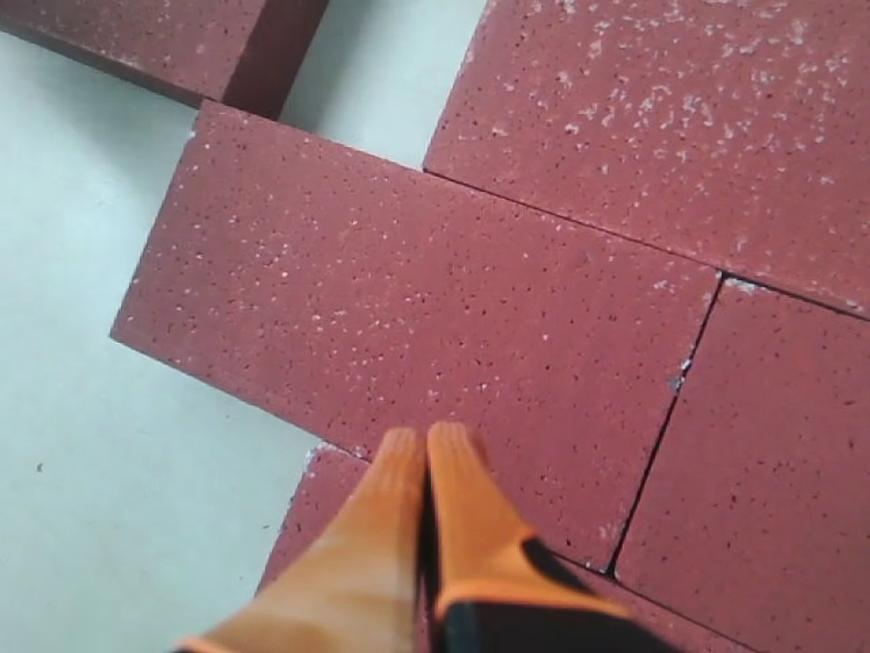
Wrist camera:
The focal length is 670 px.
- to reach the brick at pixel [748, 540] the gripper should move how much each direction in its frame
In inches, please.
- right: 4.4 inches, then down: 3.5 inches, then forward: 3.5 inches
